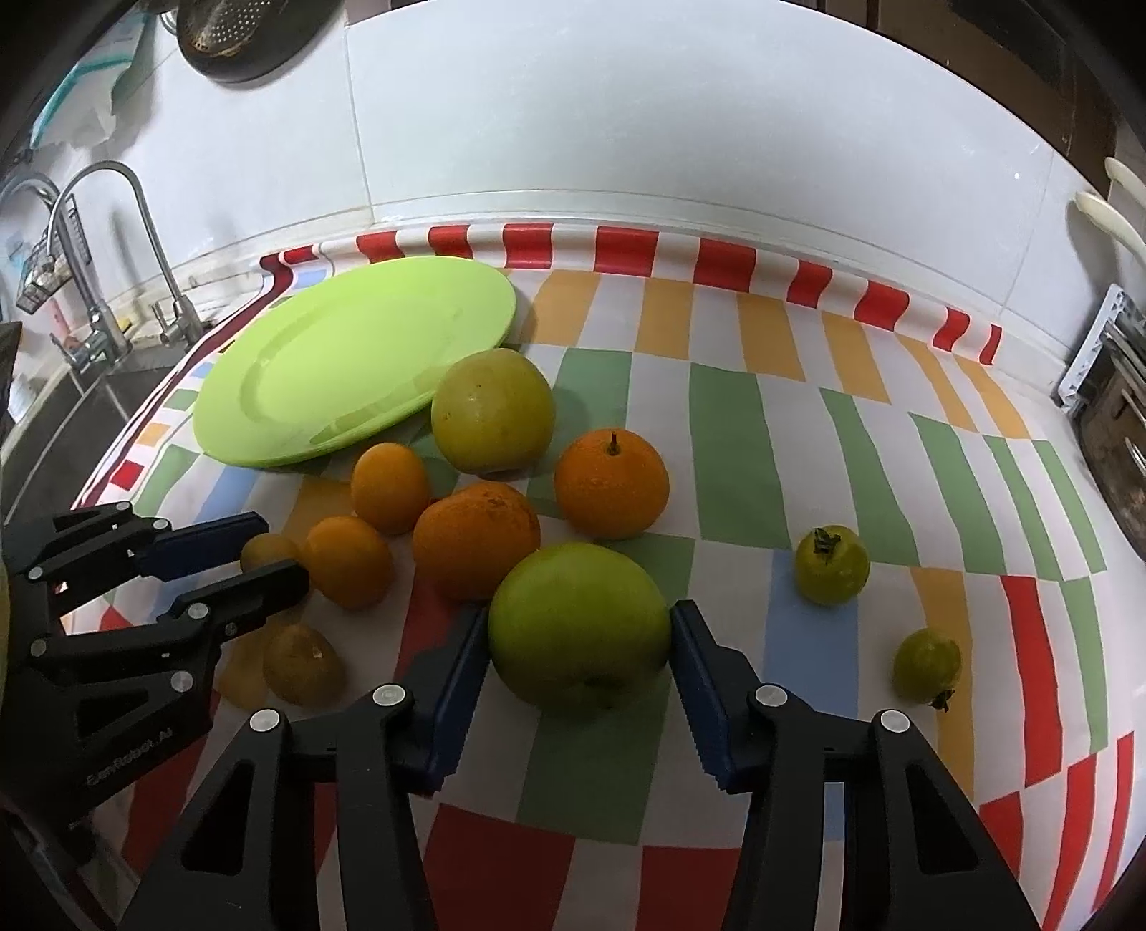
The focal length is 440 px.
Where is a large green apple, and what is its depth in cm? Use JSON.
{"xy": [579, 621], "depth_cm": 9.8}
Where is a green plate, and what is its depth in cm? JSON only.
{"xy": [348, 357], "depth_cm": 23.7}
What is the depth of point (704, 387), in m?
0.220
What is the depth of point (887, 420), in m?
0.211
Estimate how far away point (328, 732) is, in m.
0.063
